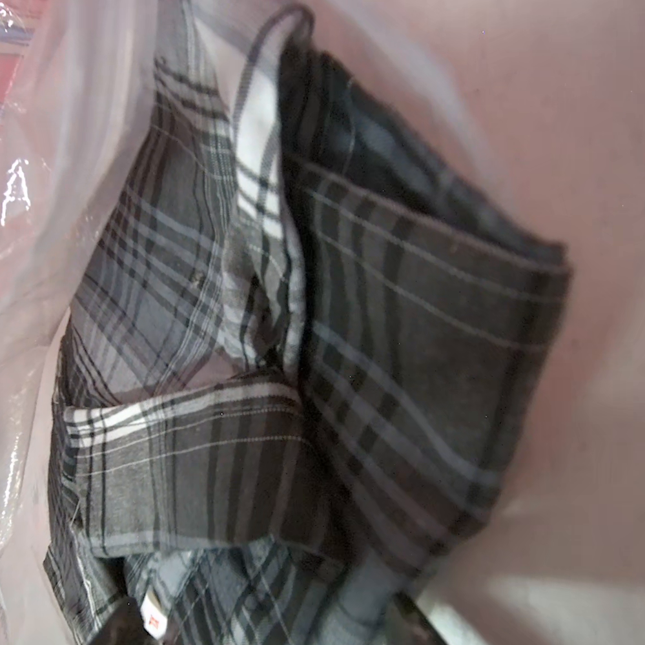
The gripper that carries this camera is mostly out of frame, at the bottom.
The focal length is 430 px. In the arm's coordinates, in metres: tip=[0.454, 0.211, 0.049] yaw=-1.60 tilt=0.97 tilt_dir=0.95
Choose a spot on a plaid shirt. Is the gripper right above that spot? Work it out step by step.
Plaid shirt: pixel (367, 389)
Where the gripper would land: (326, 597)
Offset right in the image ≈ 0.008 m
Offset up in the image ≈ 0.047 m
Image right, in the arm's axes = (cos(yaw), sin(yaw)) = (cos(-1.60), sin(-1.60)) = (-0.029, -1.000)
Image up, in the arm's axes = (-sin(yaw), cos(yaw)) = (1.000, -0.029)
Move = offset right · image right + offset up · image up = 0.008 · (-0.029, -1.000) + 0.047 · (1.000, -0.029) = (0.047, -0.009) m
Target = tip + move = (0.454, 0.211) + (0.047, -0.009) = (0.501, 0.202) m
Length of the move = √(0.047² + (-0.009)²) = 0.048 m
Lined up (within 0.02 m)? 0.048 ≥ 0.02, so no
